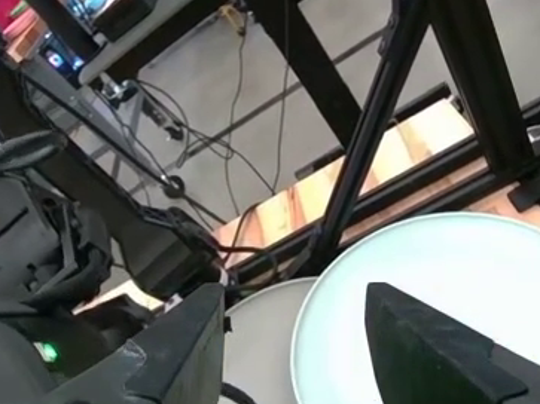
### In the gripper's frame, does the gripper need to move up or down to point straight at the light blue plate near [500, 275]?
down

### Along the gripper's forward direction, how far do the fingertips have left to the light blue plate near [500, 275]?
about 11.8 inches

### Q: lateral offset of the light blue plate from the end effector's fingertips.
right 8.3 inches

